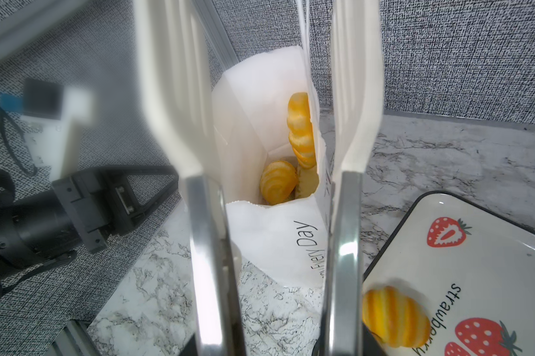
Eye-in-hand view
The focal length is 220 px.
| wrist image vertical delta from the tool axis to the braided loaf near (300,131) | Up: 0.7 centimetres. |
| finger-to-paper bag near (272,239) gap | 12.8 centimetres. |
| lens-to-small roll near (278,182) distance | 36.5 centimetres. |
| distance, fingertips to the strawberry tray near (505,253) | 39.7 centimetres. |
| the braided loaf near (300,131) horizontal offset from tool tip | Right: 2.8 centimetres. |
